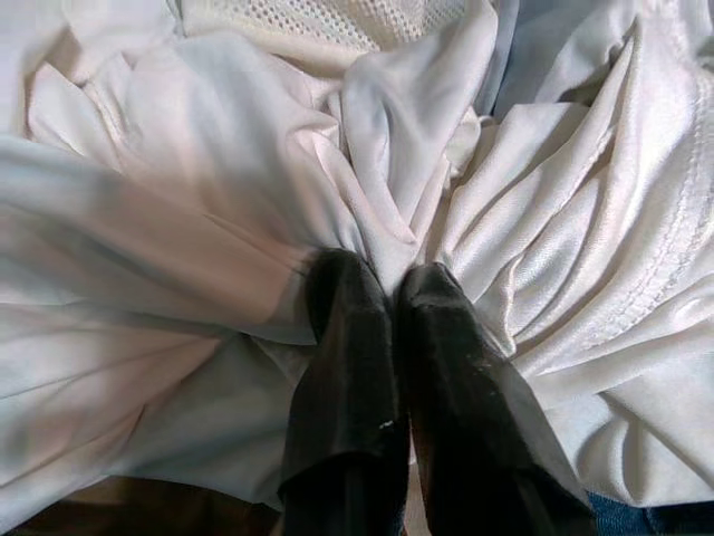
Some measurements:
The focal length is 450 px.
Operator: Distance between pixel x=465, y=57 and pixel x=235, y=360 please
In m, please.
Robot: 0.090 meters
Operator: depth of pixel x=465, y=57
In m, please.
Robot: 0.108 meters
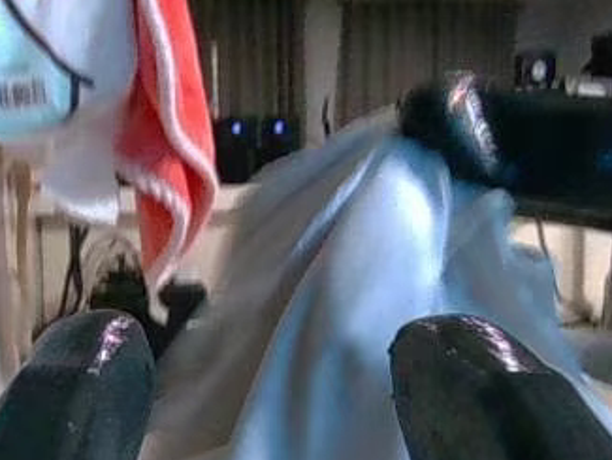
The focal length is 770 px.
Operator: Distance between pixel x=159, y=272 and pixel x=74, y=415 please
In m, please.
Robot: 0.510 meters
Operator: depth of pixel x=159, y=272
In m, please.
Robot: 0.569 meters
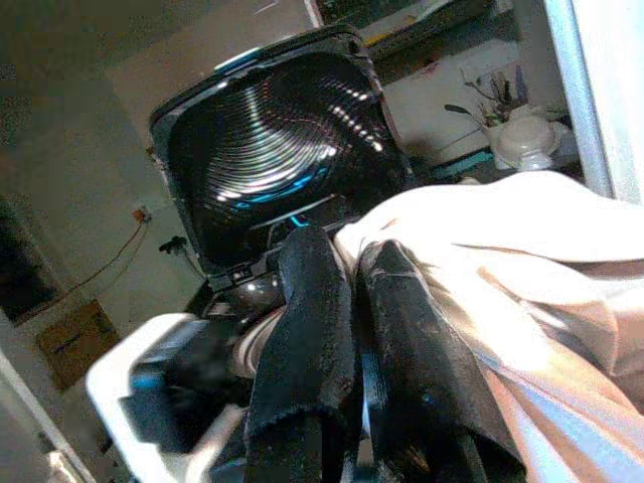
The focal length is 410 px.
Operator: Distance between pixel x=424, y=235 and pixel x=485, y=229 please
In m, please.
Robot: 0.015 meters
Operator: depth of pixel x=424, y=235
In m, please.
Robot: 0.100 meters
